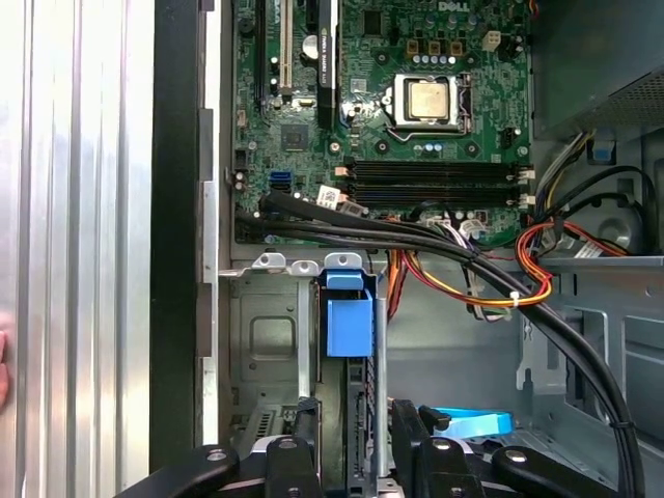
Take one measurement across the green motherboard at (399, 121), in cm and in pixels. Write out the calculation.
Actual size ~ 24.4 cm
Edges: (236, 120), (529, 122)
Size in pixels = sqrt((529 - 236)**2 + (122 - 120)**2) = 293 px
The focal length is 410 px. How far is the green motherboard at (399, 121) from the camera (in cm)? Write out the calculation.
Distance from the camera = focal length * actual size / size in pixels = 410 * 24.4 / 293 = 34.1 cm
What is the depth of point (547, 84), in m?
0.331
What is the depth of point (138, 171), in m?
0.342
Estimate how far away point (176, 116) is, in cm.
17.2
